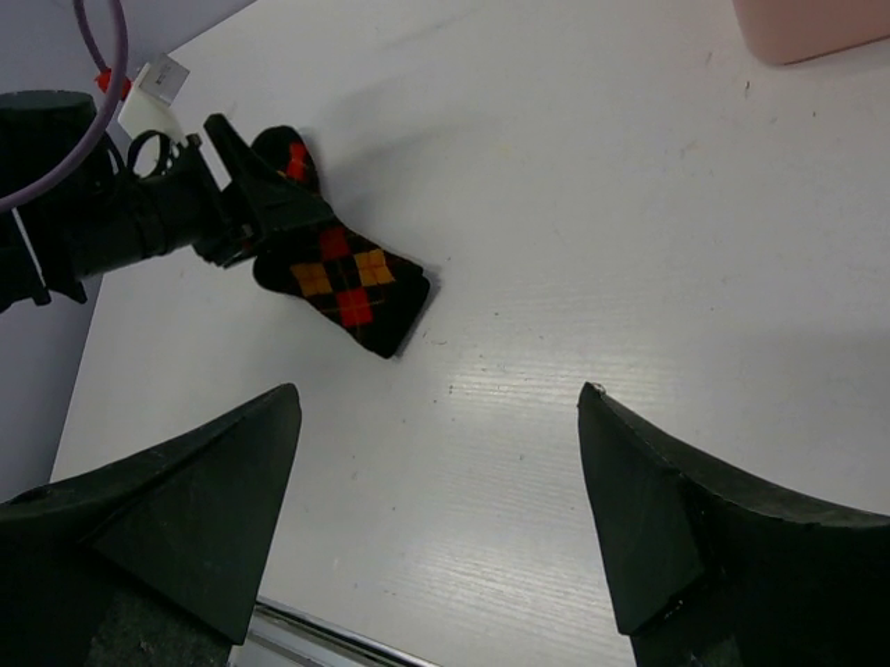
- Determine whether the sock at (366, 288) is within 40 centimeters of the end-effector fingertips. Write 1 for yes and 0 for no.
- 1
